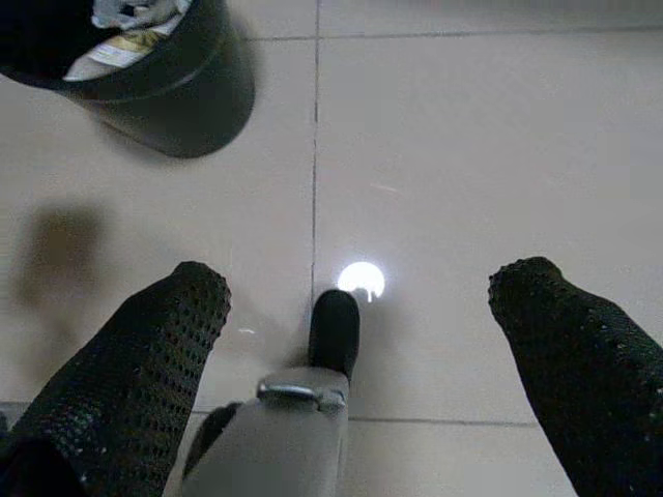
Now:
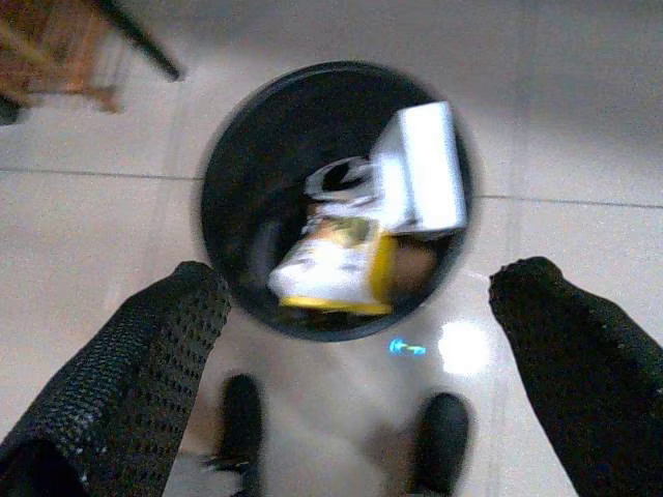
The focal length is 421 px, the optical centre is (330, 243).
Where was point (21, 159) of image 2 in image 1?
out of view
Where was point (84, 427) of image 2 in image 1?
on the gripper
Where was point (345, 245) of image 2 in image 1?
[130, 49]
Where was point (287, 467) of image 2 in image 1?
hidden
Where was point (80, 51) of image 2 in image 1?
out of view
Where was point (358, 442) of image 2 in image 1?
hidden
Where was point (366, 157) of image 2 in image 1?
out of view
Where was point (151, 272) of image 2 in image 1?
out of view
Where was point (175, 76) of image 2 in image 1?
out of view
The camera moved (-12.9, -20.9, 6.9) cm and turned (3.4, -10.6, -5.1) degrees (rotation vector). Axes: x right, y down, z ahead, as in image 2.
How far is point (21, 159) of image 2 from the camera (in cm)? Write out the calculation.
In image 1: out of view, so can't triangulate
Depth ≈ 81.8 cm
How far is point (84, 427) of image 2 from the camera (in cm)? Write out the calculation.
In image 1: it moves with the camera, so can't triangulate
Depth ≈ 5.4 cm
